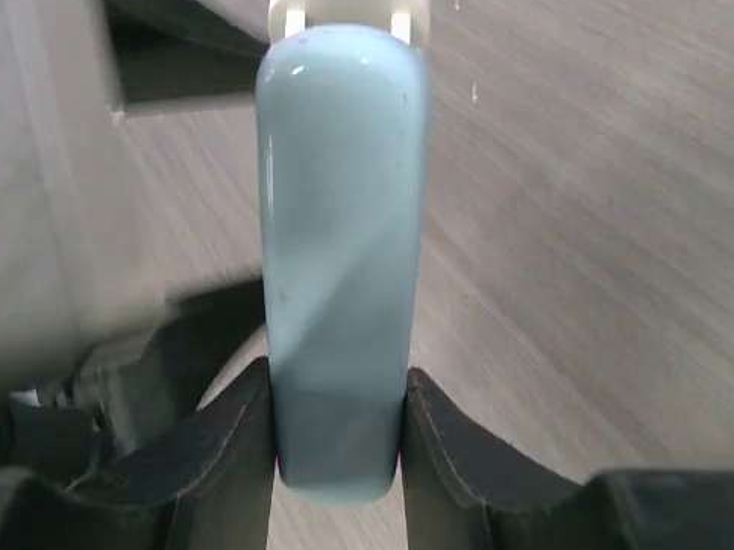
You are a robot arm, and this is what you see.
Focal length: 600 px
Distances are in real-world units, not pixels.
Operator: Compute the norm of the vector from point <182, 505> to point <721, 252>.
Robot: 19.7 centimeters
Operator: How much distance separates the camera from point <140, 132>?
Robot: 46.6 centimeters
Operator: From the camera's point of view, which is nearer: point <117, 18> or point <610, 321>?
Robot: Point <117, 18>
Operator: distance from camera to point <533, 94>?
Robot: 25.9 centimeters
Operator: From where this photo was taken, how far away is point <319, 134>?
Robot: 9.5 centimeters
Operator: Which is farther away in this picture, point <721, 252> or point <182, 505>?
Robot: Point <721, 252>
